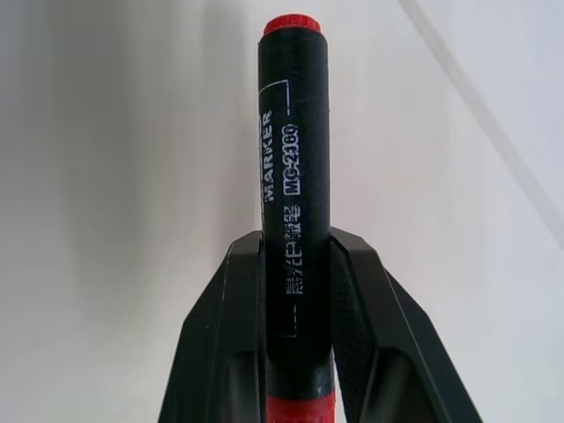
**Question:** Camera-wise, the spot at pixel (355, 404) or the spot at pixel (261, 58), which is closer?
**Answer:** the spot at pixel (355, 404)

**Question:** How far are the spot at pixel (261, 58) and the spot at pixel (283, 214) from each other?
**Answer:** 3.9 cm

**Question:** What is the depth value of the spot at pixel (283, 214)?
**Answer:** 8.3 cm

